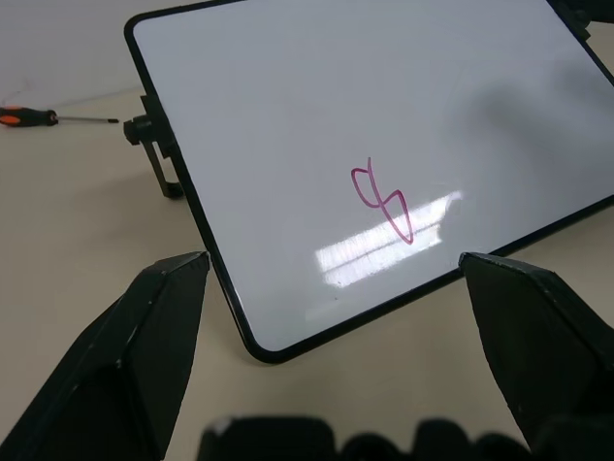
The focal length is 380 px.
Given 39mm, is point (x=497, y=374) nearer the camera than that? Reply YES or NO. NO.
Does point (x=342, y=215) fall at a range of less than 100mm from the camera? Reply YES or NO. NO.
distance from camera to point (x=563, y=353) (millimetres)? Around 66mm.
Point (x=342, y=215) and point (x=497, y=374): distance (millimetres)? Around 116mm.
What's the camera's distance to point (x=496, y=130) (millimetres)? Around 223mm.
